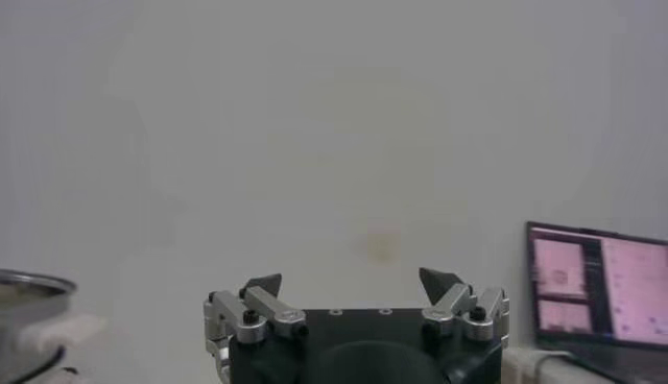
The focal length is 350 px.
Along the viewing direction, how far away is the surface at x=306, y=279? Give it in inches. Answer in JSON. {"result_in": 27.0}
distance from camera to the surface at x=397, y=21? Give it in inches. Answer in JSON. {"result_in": 30.7}
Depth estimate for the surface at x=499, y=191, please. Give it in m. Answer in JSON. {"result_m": 0.768}
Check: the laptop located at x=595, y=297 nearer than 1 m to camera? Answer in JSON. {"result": true}
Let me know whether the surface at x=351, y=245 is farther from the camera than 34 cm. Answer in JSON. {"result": true}
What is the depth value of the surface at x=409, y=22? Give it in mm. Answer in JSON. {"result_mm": 783}
